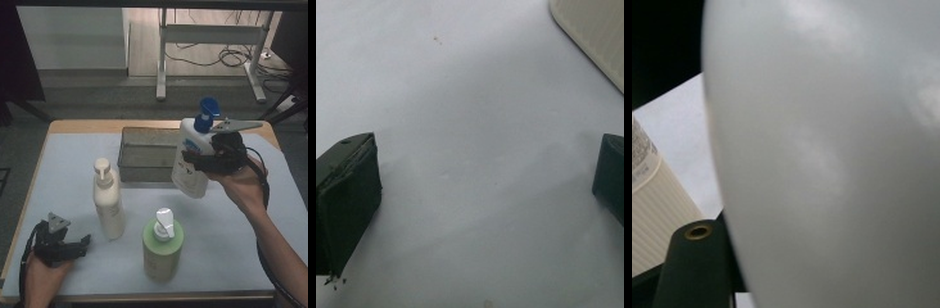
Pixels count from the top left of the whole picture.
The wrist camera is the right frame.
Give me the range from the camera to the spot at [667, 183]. 0.271 meters
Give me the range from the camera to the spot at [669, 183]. 0.273 meters
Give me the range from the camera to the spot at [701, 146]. 0.431 meters
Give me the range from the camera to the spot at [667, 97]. 0.516 meters
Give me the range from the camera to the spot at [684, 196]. 0.302 meters
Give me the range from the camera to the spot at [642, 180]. 0.246 meters
